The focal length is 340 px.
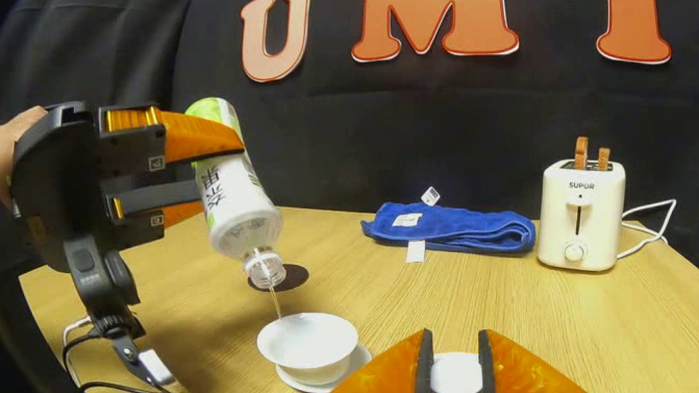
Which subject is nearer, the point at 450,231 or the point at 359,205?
the point at 450,231

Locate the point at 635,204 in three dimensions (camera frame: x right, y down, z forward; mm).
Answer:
(526, 23, 451)

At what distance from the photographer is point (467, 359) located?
0.116 m

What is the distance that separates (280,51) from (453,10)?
1.549 ft

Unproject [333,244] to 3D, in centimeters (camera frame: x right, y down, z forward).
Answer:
(-3.2, 10.1, 62.5)

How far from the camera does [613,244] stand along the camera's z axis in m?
0.331

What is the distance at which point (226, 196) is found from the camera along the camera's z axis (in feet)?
0.799

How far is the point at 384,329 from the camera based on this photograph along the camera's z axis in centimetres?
33.1

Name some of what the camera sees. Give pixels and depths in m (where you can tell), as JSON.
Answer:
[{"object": "small white plug", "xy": [154, 365]}, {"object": "cream toaster", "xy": [580, 216], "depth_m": 0.349}, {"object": "bottle", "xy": [236, 199], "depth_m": 0.240}, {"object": "white teacup lid", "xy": [456, 374], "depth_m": 0.108}, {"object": "cup", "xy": [309, 347]}, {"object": "folded blue cloth", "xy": [450, 228], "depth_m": 0.557}]

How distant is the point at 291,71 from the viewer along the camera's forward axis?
80.3cm

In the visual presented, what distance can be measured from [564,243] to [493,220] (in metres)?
0.176

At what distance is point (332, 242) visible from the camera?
0.632 m

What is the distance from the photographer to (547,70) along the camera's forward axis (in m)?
0.483

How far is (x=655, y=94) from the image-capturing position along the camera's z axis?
366mm

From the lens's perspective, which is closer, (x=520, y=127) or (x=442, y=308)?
(x=442, y=308)

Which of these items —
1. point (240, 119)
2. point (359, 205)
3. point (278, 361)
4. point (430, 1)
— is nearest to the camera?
point (278, 361)

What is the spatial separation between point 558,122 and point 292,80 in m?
0.639

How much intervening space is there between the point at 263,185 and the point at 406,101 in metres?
0.488
